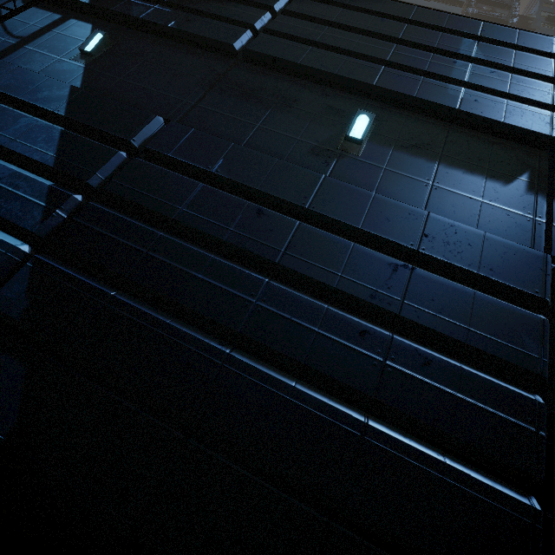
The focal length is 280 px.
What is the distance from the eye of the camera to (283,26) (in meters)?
5.93

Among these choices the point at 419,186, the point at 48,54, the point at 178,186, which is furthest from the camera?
the point at 48,54

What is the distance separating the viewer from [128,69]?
5.46 meters

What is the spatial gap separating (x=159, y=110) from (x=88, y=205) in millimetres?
2384

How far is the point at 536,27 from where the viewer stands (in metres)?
32.6

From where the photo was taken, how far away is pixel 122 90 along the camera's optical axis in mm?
5156

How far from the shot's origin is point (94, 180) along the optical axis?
394 cm

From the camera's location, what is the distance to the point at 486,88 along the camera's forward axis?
5.12 m

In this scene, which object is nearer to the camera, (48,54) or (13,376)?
(13,376)

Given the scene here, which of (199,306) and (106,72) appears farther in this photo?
(106,72)

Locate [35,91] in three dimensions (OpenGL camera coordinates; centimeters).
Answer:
(-413, 318, -474)

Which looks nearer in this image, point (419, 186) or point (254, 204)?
point (254, 204)

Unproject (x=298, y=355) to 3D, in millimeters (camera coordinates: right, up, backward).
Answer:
(221, -818, -2891)

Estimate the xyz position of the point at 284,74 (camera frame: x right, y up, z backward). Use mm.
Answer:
(129, 4042, -5516)

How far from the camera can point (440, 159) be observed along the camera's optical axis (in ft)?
14.9

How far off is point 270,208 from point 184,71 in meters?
3.84

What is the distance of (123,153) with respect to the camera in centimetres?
422

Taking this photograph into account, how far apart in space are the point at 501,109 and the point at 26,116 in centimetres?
794

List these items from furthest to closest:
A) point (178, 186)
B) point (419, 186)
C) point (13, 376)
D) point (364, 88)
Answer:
point (364, 88) → point (419, 186) → point (178, 186) → point (13, 376)

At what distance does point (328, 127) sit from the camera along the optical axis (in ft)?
15.9

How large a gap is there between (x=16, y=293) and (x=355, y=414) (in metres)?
3.89

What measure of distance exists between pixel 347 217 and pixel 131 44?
614cm

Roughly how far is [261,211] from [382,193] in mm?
1902
